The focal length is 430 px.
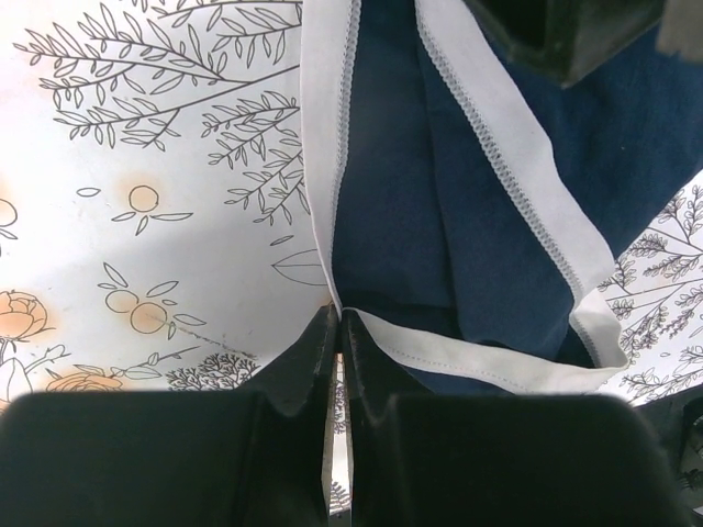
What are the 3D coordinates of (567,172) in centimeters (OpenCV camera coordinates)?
(6.0, -2.5, 11.5)

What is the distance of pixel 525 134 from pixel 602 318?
0.367ft

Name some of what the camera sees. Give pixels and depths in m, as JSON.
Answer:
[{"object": "garment", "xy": [395, 198], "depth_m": 0.126}]

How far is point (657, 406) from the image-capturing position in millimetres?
228

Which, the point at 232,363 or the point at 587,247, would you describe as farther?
the point at 232,363

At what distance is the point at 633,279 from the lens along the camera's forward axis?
17.9cm

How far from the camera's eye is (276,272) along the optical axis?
0.14 metres

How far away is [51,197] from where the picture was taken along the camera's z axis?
120mm

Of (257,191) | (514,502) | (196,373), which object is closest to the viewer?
(514,502)

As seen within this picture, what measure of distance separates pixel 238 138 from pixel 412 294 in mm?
69

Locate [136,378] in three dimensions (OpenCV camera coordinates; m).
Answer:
(-0.074, 0.040, 0.154)

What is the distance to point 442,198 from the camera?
121 mm

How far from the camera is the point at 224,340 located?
154 mm

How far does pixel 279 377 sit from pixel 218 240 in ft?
0.21

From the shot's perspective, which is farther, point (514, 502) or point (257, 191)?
point (257, 191)

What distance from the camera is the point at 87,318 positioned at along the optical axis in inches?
5.47

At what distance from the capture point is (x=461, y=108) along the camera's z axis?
11.1 centimetres

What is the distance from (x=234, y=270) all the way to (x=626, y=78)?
121 millimetres
